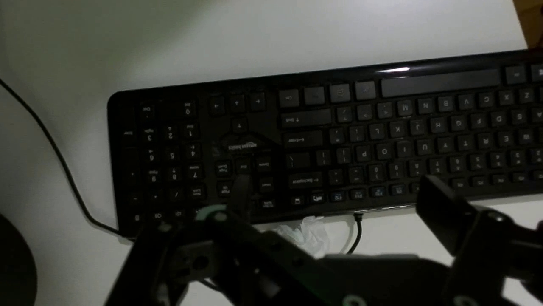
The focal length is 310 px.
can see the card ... Nope
